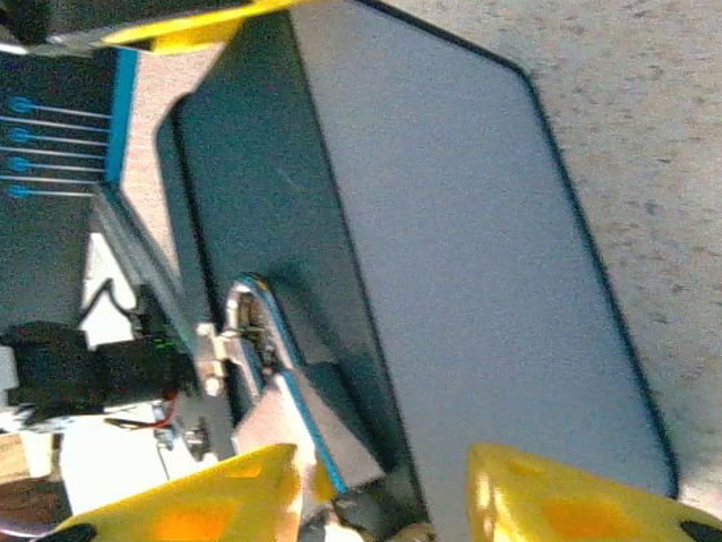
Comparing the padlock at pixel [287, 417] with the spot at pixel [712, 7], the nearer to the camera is the padlock at pixel [287, 417].
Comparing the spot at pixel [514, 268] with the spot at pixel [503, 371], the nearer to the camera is the spot at pixel [503, 371].
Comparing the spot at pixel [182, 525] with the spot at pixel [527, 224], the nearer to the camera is the spot at pixel [182, 525].
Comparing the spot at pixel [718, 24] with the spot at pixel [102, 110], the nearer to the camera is the spot at pixel [718, 24].
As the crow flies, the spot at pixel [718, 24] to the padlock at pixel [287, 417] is 17.5 centimeters.
